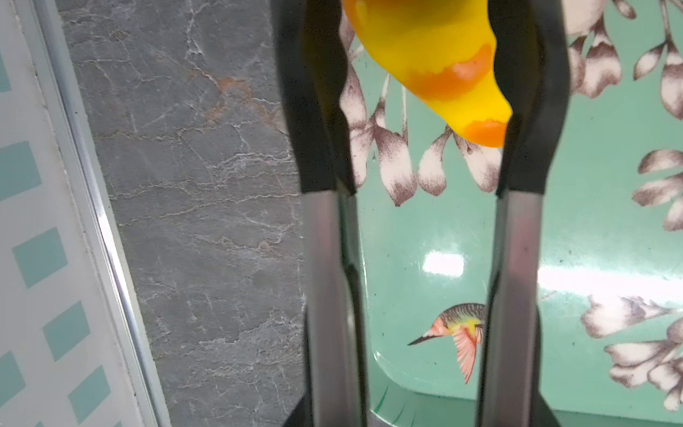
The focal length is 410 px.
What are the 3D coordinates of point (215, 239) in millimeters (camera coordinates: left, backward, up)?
(68, -249, -12)

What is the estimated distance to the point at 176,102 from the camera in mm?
219

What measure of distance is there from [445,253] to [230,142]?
0.397ft

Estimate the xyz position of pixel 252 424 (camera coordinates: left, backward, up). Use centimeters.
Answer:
(5.7, -30.9, -13.6)

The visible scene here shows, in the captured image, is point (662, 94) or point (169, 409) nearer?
point (662, 94)

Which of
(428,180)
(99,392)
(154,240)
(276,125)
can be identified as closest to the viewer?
(428,180)

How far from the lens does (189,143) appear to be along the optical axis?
0.744 ft

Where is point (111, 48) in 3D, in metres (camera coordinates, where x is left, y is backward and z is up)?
(0.110, -0.219, 0.077)

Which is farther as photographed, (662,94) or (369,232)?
(369,232)

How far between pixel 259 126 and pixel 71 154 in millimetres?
182

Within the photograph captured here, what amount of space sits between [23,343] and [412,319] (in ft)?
0.894

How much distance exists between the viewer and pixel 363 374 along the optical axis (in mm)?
75

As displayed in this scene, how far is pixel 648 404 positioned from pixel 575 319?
6.5cm

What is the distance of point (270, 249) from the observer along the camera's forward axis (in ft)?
0.782

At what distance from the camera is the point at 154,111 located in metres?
0.226

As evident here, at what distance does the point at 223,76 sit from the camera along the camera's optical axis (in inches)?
8.02

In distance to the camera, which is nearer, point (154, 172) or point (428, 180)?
point (428, 180)

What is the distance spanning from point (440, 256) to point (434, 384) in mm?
82

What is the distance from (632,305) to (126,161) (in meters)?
0.272

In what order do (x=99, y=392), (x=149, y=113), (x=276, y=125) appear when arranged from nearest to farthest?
(x=276, y=125) < (x=149, y=113) < (x=99, y=392)

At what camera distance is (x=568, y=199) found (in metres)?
0.164

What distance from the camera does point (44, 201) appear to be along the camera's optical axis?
1.066ft

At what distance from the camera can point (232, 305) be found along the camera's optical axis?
26.7 cm
